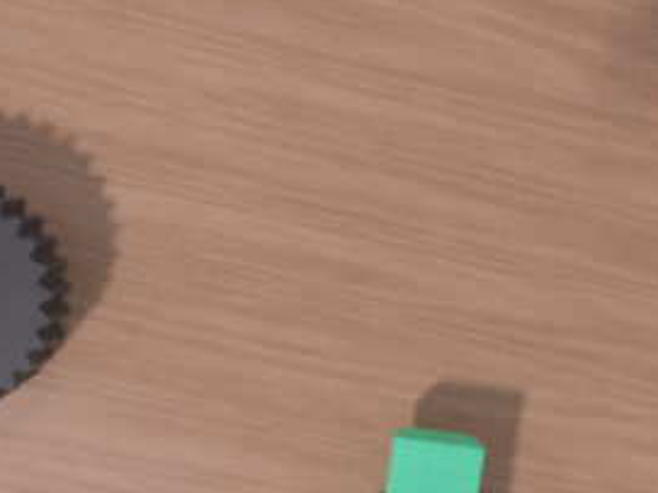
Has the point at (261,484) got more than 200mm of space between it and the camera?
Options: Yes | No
Yes
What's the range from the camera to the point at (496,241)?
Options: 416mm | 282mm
282mm
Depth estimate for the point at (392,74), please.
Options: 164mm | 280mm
280mm
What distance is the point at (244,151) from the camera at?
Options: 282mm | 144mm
282mm
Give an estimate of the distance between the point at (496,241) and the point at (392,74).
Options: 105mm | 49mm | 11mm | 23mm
49mm
